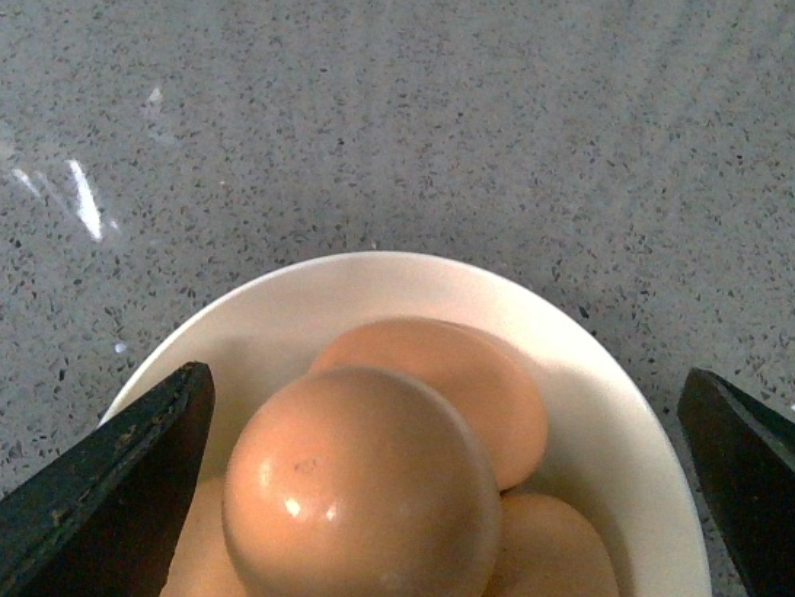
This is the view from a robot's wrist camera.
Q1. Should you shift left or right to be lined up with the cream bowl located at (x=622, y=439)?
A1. Right

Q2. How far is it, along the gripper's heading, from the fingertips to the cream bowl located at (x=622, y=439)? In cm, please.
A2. 0.8 cm

